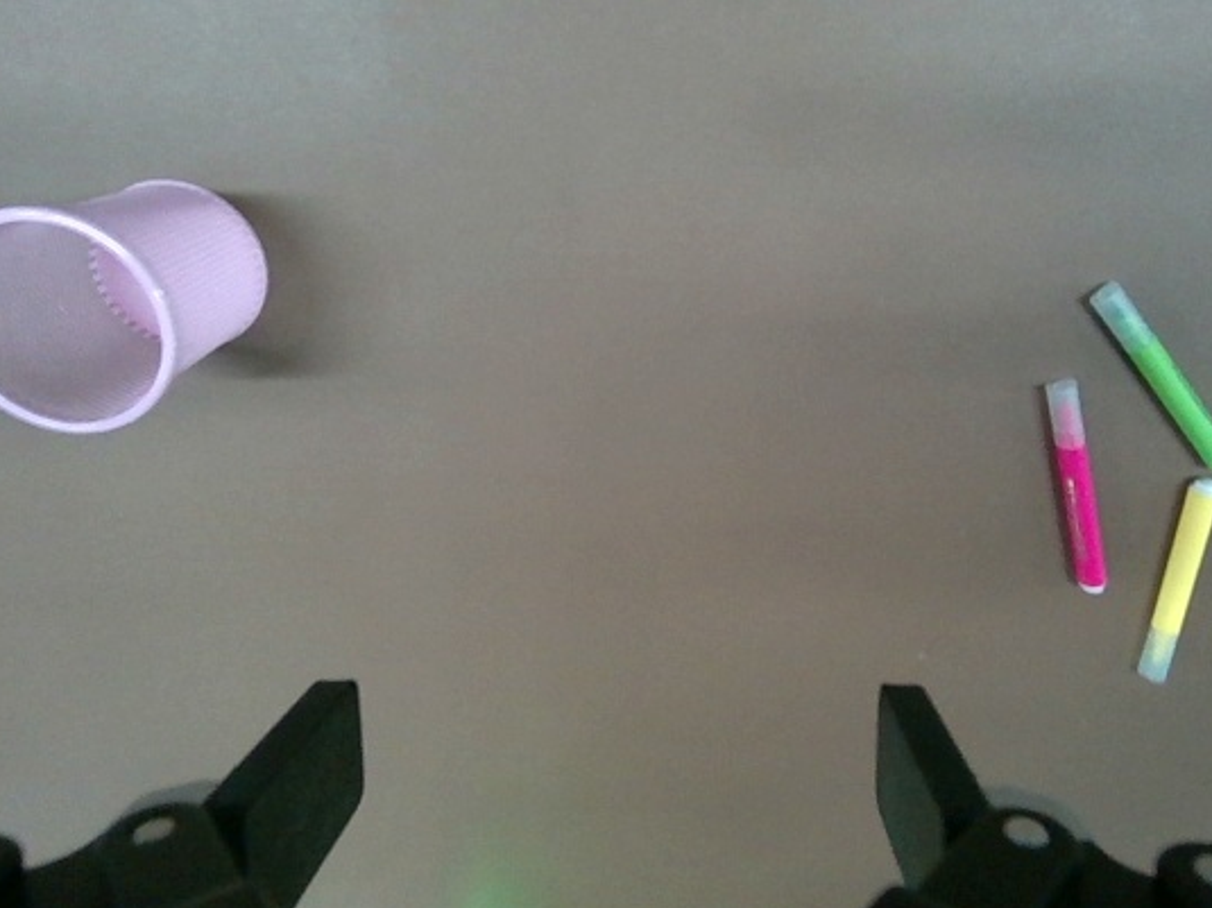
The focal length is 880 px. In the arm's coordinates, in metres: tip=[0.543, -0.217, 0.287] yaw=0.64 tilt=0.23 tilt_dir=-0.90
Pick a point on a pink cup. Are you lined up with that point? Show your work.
Pink cup: at (103, 300)
Going straight down, the gripper lands at: (648, 345)
Offset right in the picture ≈ -0.259 m
Offset up in the picture ≈ 0.033 m
Picture right, in the arm's axes = (cos(yaw), sin(yaw)) = (cos(0.64), sin(0.64)) = (0.802, 0.597)
Picture up, in the arm's axes = (-sin(yaw), cos(yaw)) = (-0.597, 0.802)
Move = offset right * picture right + offset up * picture up = -0.259 * (0.802, 0.597) + 0.033 * (-0.597, 0.802) = (-0.227, -0.128) m
Target = tip + move = (0.543, -0.217) + (-0.227, -0.128) = (0.316, -0.345) m
Distance to move = sqrt((-0.227)^2 + (-0.128)^2) = 0.261 m
Lined up (within 0.02 m)? 0.261 >= 0.02, so no
